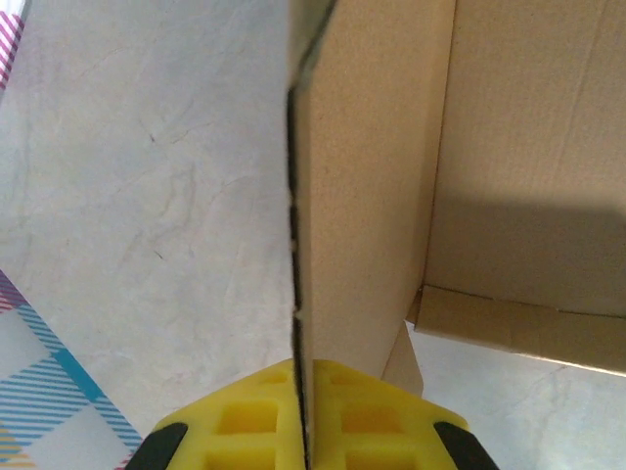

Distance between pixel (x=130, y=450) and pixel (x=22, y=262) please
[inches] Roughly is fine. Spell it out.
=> Eleven inches.
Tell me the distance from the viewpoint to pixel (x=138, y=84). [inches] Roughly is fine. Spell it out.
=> Fourteen inches.
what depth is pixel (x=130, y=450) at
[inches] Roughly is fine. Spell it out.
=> Twenty inches.
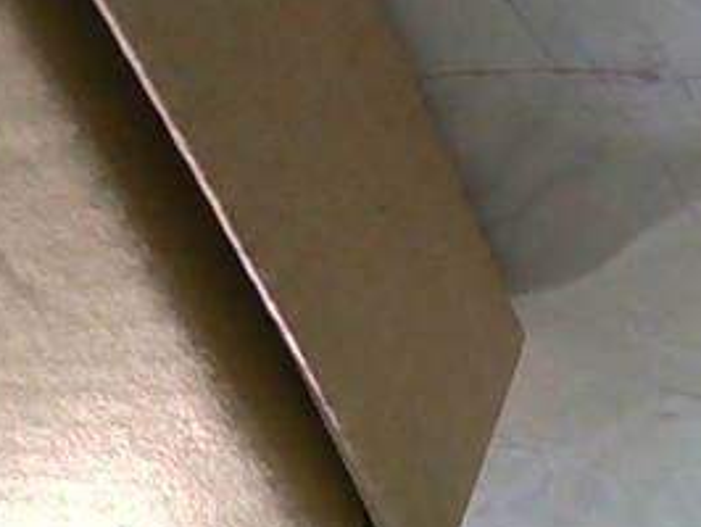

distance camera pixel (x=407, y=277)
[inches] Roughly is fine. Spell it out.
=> Four inches.
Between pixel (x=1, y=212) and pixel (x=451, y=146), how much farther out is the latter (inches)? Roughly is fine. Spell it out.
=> One inch.
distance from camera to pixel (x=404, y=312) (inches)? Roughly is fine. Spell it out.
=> Four inches.
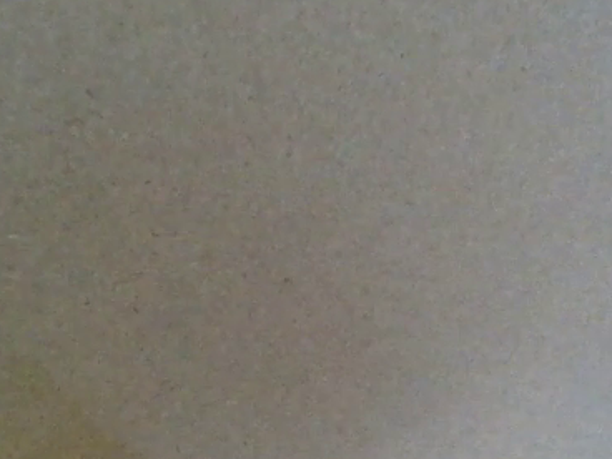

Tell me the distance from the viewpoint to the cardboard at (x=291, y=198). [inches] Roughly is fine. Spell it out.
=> Three inches.
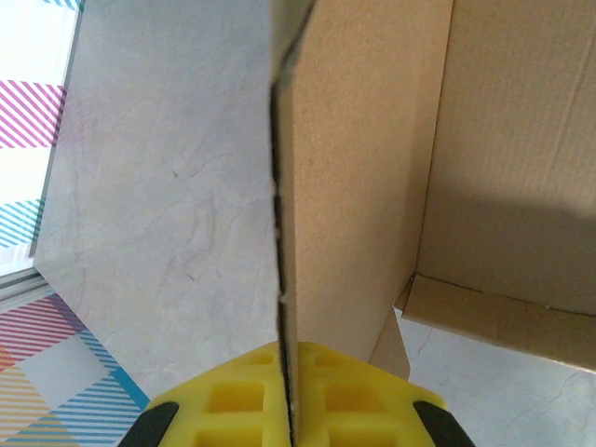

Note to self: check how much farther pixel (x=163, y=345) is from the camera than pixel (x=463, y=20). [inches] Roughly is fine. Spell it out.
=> Ten inches.
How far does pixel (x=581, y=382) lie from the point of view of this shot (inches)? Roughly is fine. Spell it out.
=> Ten inches.
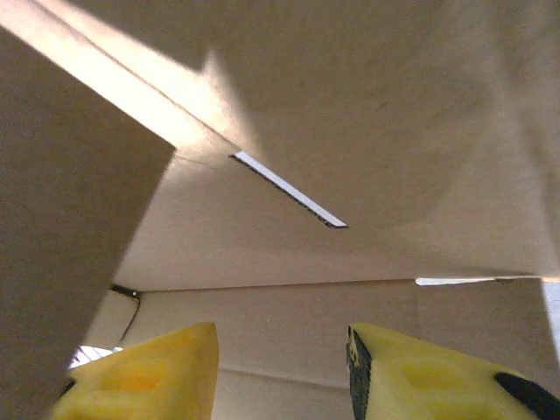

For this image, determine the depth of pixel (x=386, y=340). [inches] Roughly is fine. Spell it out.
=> Three inches.
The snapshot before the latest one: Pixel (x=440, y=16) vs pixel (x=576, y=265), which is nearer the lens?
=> Pixel (x=440, y=16).
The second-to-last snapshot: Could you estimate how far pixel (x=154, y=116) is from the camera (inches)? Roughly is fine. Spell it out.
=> Fifteen inches.
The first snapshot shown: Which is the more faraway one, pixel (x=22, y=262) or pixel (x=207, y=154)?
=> Pixel (x=22, y=262).
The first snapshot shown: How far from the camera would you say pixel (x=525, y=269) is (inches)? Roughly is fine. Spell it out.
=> Nine inches.
